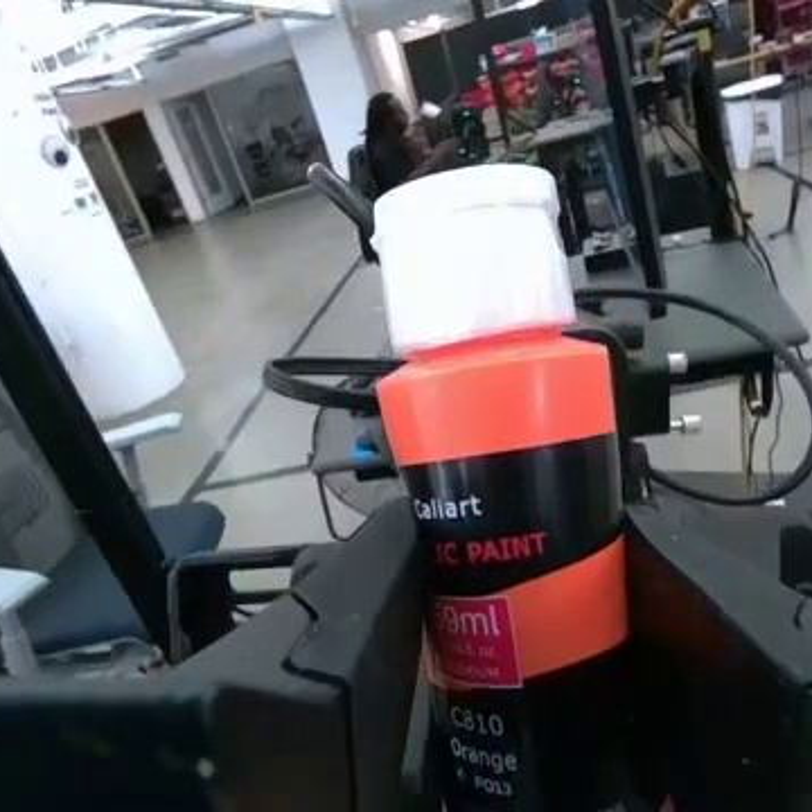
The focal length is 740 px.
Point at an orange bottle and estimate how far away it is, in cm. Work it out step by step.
Position in the image: (495, 402)
Endpoints: (414, 502), (618, 481)
Span in pixels = sqrt((618 - 414)^2 + (502 - 481)^2) = 205 px
True span: about 2.7 cm
Depth = focal length * true span / span in pixels = 740 * 2.7 / 205 = 9.7 cm
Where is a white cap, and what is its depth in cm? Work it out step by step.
Position in the image: (465, 224)
Endpoints: (382, 270), (560, 239)
Span in pixels = sqrt((560 - 382)^2 + (270 - 239)^2) = 181 px
True span: about 2.5 cm
Depth = focal length * true span / span in pixels = 740 * 2.5 / 181 = 10.2 cm
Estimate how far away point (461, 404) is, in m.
0.091
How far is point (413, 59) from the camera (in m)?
5.346
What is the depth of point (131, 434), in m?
2.083
